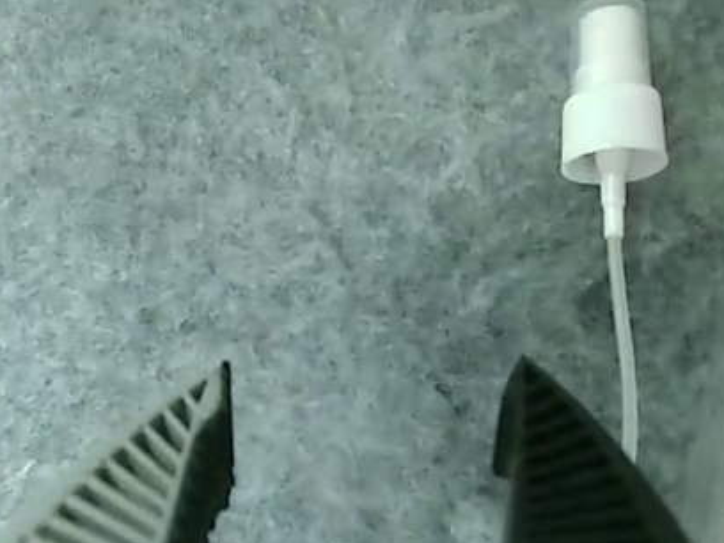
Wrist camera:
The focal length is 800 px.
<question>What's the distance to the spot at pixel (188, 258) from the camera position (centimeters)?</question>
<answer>Maybe 19.7 centimeters.</answer>
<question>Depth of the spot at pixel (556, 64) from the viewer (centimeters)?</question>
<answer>Approximately 20.0 centimeters.</answer>
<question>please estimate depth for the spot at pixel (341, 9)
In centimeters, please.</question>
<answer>It's about 20.6 centimeters away.</answer>
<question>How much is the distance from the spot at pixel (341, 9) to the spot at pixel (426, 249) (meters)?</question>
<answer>roughly 0.065 meters</answer>
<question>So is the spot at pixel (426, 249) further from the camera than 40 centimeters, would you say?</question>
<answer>no</answer>
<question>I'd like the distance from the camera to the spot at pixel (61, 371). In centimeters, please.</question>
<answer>Approximately 19.5 centimeters.</answer>
